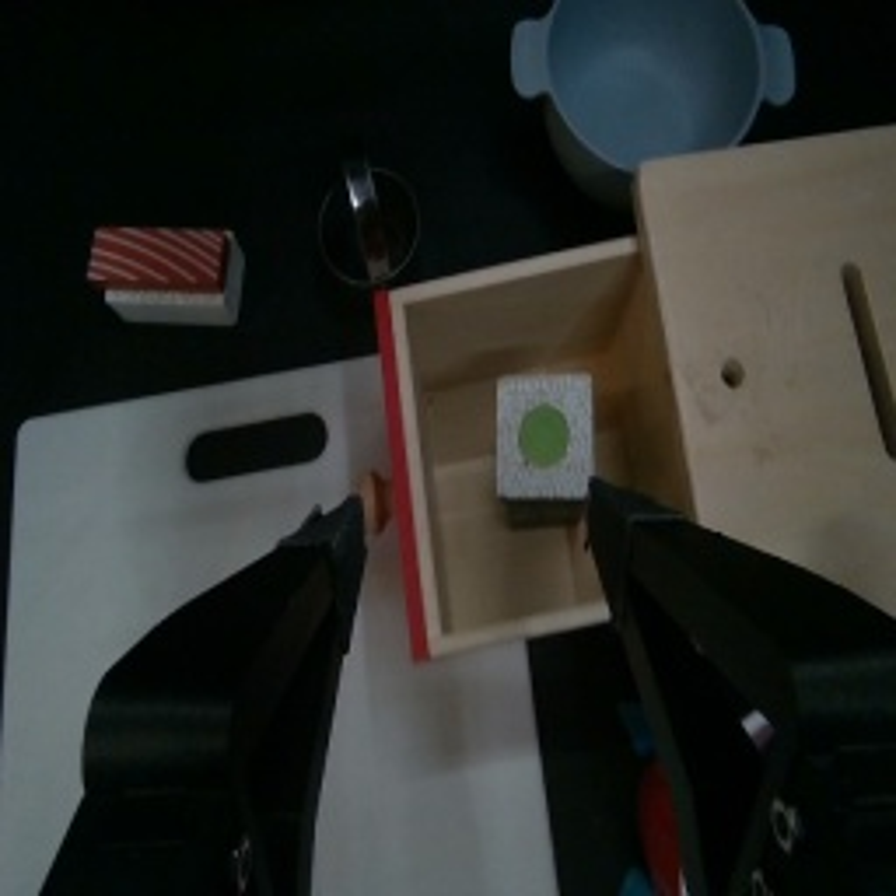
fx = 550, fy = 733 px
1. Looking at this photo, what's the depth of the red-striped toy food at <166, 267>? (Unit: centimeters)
roughly 29.7 centimeters
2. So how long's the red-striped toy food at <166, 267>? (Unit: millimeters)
roughly 80 millimeters
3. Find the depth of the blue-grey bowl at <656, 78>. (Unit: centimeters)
roughly 34.5 centimeters
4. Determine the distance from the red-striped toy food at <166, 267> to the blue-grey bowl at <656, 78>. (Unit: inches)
roughly 12.1 inches
